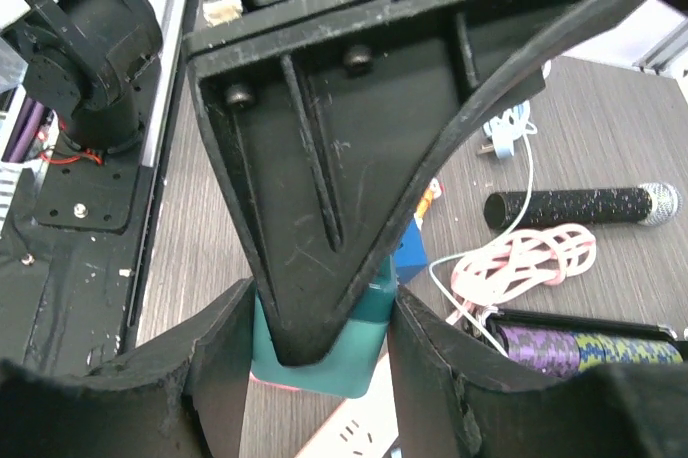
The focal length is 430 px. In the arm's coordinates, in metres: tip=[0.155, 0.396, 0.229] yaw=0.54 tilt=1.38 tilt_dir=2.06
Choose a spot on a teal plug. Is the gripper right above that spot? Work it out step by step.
Teal plug: pixel (338, 377)
Spot straight below the gripper: (321, 290)
Error right in the picture: about 0.004 m
Error up in the picture: about -0.029 m
Picture right, in the arm's axes = (cos(yaw), sin(yaw)) = (cos(0.54), sin(0.54)) = (0.858, 0.514)
Picture up, in the arm's axes = (-sin(yaw), cos(yaw)) = (-0.514, 0.858)
Move = error right * picture right + error up * picture up = 0.004 * (0.858, 0.514) + (-0.029) * (-0.514, 0.858) = (0.018, -0.023) m
New position = tip + move = (0.155, 0.396) + (0.018, -0.023) = (0.173, 0.373) m
Distance to move = sqrt(0.018^2 + (-0.023)^2) = 0.029 m
Lined up (within 0.02 m)? 0.029 >= 0.02, so no
